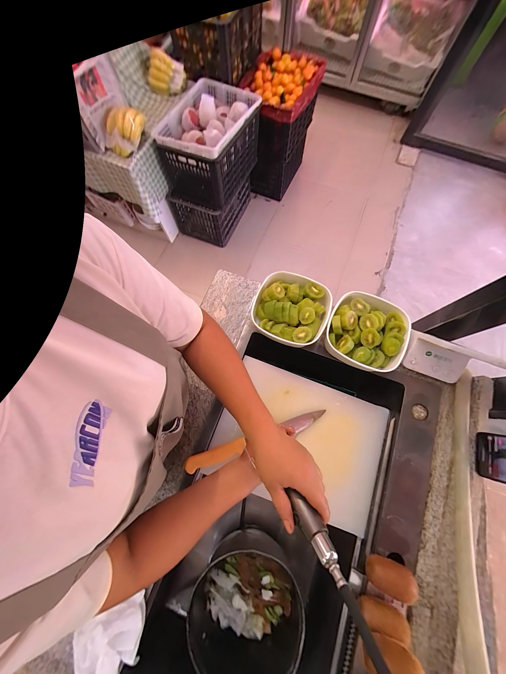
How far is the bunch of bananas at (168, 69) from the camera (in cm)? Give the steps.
Endpoints: (160, 48), (160, 94)
Physical size ≈ 23.2 cm
Size in the image = 94 − 48 = 46 px
Focal length ≈ 230 px
Distance from the camera = focal length × physical size ÷ size in the image = 230 × 23.2 ÷ 46 = 116.0 cm
